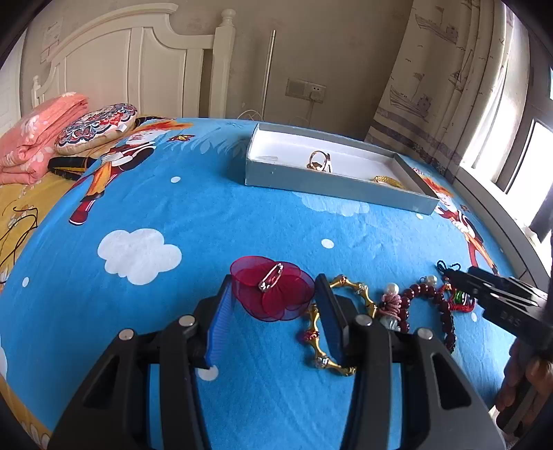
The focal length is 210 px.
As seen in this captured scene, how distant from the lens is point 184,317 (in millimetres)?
76

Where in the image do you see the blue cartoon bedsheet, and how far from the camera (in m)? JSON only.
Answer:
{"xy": [214, 215], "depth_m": 0.205}

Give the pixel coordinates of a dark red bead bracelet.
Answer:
(423, 294)

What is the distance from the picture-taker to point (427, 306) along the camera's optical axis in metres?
0.157

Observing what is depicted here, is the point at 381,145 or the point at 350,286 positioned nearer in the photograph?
the point at 350,286

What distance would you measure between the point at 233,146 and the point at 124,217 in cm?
21.4

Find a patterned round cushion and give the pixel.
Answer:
[96,126]

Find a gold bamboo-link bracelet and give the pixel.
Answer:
[349,287]

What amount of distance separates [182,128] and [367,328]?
1.425 feet

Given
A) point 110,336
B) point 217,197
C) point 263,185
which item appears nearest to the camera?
point 110,336

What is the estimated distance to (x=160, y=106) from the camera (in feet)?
2.588

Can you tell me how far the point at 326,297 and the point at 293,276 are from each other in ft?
0.094

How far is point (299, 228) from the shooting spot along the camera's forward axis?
21.0 cm

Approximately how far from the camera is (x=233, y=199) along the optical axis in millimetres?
228

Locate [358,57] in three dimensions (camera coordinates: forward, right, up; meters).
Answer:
(0.686, 0.379, 0.782)

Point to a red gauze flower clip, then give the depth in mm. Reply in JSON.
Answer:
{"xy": [272, 293], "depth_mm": 113}

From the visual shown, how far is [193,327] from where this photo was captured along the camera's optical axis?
72 mm

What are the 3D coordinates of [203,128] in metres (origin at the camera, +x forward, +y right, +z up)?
(0.369, -0.142, 0.196)

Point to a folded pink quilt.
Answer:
[34, 138]

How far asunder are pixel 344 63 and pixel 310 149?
2.425 ft

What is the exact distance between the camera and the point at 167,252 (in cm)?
16.4

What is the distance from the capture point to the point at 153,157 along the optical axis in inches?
10.91

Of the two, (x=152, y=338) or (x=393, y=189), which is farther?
(x=393, y=189)
